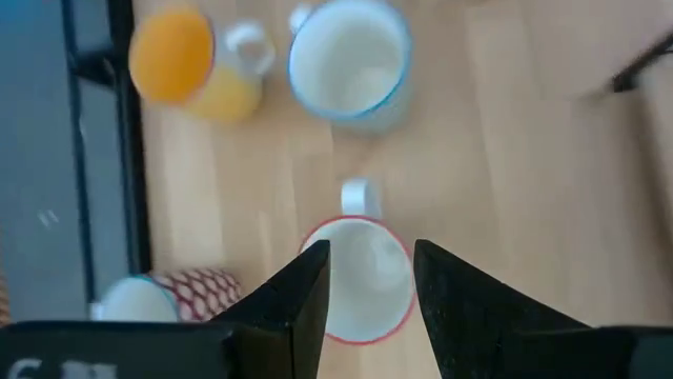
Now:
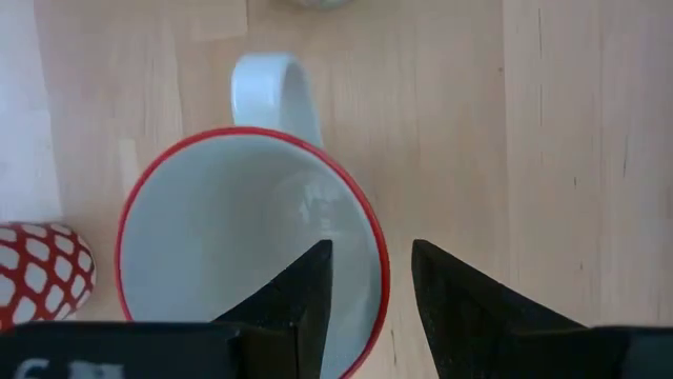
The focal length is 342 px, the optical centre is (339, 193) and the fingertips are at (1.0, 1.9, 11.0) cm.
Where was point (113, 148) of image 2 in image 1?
[255, 219]
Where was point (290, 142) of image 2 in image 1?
[368, 223]
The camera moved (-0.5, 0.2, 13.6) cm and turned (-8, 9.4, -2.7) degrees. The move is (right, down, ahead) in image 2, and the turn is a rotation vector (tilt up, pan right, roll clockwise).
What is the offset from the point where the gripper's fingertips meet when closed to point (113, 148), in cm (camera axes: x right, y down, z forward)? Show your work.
In image 1: (255, 219)
Lens distortion: small
Corrected for the turn = (255, 219) rotated by (8, -9.4, 2.7) degrees = (192, 166)
Disparity in x = 192 - 113 = 79 px
Pixels from centre = 192 - 339 = -147 px
Depth = (focal length × move right - pixels from centre × move ahead) / disparity = (342 × (-0.5) - (-147) × 13.6) / 79 = (-171 - (-1999.2)) / 79 = 1828.2 / 79 = 23.1 cm
Right of the camera ≈ -15.5 cm
Down from the camera ≈ -3.1 cm
Offset = (right, down, depth) - fingertips = (-15.5, -3.1, 23.1) - (1.0, 1.9, 11.0) = (-16.5, -5.0, 12.1) cm
Would the fingertips close on that exact spot? no
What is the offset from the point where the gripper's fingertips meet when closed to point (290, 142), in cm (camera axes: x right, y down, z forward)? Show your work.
In image 1: (368, 223)
Lens distortion: small
Corrected for the turn = (368, 223) rotated by (8, -9.4, 2.7) degrees = (311, 175)
Disparity in y = 175 - 142 = 33 px
Pixels from centre = 175 - 193 = -18 px
Depth = (focal length × move down - pixels from centre × move ahead) / disparity = (342 × 0.2 - (-18) × 13.6) / 33 = (68.4 - (-244.8)) / 33 = 313.2 / 33 = 9.5 cm
Right of the camera = (x - centre x) × depth / focal length = (290 - 339) × 9.5 / 342 = -1.4 cm
Down from the camera = (y - centre y) × depth / focal length = (142 - 193) × 9.5 / 342 = -1.4 cm
Offset = (right, down, depth) - fingertips = (-1.4, -1.4, 9.5) - (1.0, 1.9, 11.0) = (-2.4, -3.3, -1.5) cm
Would the fingertips close on that exact spot? no
